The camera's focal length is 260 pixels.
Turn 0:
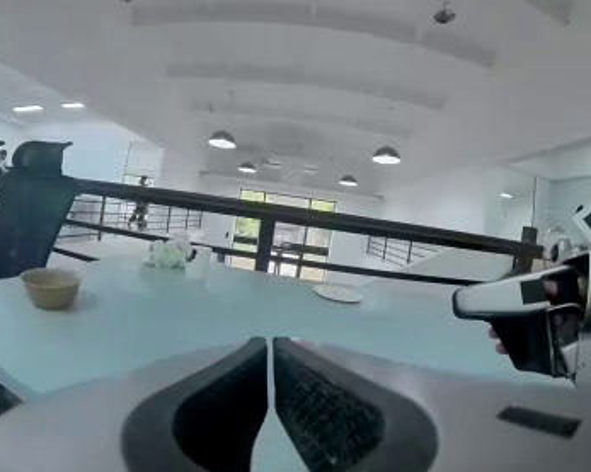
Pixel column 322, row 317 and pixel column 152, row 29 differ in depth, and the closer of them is pixel column 322, row 317.
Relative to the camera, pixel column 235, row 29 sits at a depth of 10 ft.
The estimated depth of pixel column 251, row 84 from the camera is 15 ft.
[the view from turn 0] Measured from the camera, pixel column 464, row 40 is 9 ft away.
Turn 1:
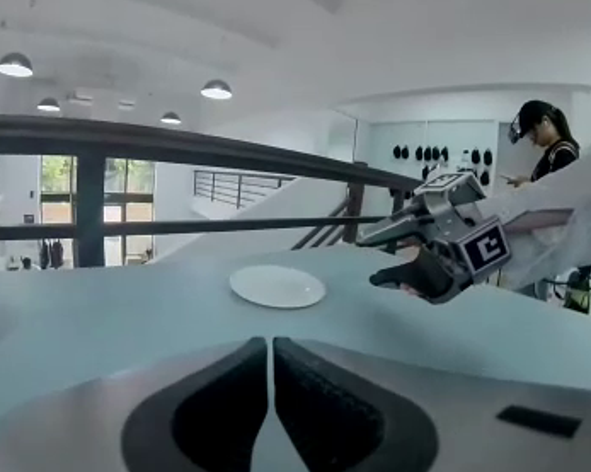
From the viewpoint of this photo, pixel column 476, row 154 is 12 ft away.
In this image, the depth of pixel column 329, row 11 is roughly 10 ft.
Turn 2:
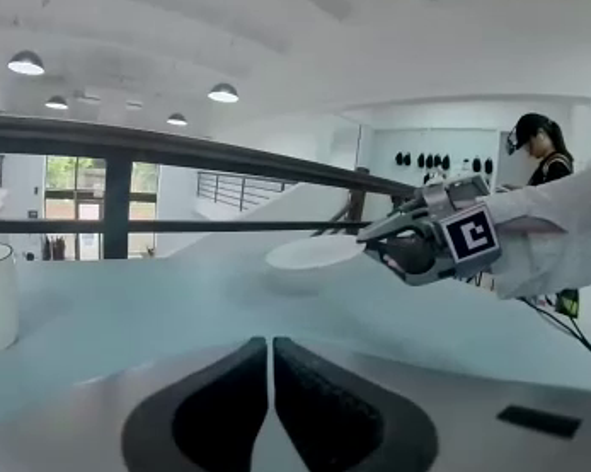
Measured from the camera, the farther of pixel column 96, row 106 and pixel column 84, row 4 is pixel column 96, row 106.
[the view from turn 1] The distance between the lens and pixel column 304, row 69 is 13 ft.
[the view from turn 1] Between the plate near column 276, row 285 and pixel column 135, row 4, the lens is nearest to the plate near column 276, row 285.
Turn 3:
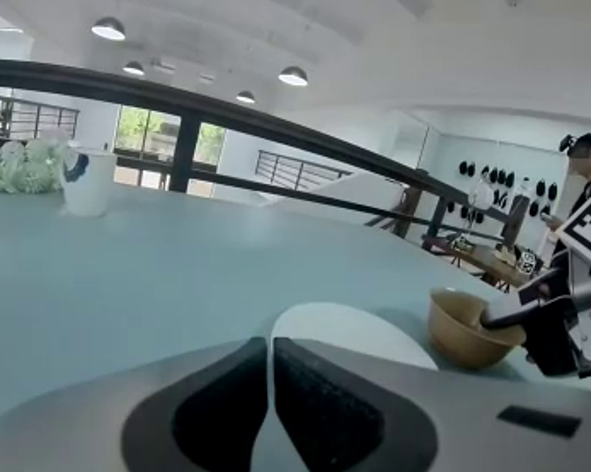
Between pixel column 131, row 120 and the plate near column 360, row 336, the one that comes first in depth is the plate near column 360, row 336.
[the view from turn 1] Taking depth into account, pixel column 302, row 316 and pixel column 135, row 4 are 16 ft apart.
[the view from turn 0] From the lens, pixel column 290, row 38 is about 11 ft away.
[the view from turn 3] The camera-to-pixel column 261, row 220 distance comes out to 2 ft.
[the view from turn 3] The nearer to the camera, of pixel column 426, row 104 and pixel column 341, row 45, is pixel column 426, row 104.
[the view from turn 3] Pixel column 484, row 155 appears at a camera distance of 13 ft.
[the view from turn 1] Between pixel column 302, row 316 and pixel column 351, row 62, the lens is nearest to pixel column 302, row 316.
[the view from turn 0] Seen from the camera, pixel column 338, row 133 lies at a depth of 19 ft.
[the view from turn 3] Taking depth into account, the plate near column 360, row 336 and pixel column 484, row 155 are 17 ft apart.
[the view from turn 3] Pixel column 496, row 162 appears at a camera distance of 13 ft.
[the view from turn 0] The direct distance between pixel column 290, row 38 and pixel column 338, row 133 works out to 10 ft.
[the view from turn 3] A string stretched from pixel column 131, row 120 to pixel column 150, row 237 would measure 25 ft.
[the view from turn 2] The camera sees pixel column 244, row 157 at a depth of 2 ft.
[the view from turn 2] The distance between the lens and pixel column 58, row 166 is 16 ft.
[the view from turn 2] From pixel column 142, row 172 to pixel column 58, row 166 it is 7 ft.
